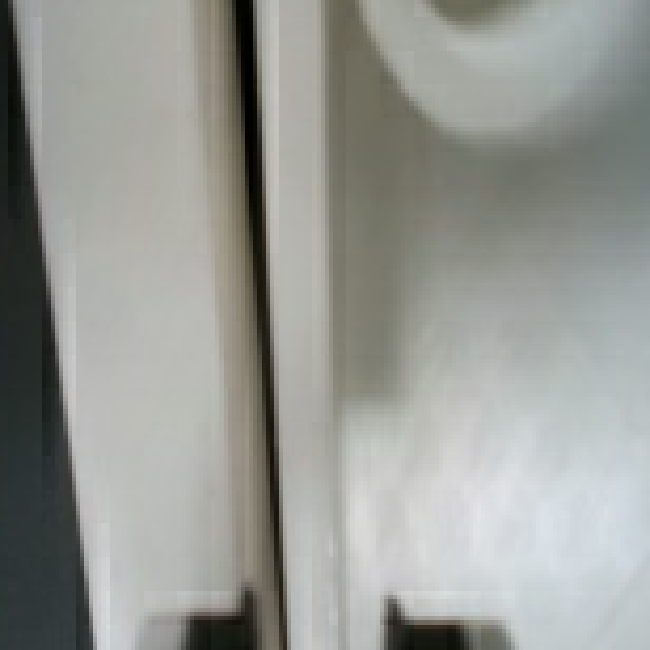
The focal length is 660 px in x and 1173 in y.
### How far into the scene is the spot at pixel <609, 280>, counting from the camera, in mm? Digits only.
111

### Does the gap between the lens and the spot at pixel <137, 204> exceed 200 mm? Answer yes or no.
No

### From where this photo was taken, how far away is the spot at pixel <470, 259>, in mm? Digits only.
111

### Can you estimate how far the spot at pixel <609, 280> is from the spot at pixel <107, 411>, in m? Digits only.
0.079

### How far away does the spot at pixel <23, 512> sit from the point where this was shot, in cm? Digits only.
11.7

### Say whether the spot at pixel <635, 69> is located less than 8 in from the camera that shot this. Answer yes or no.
Yes

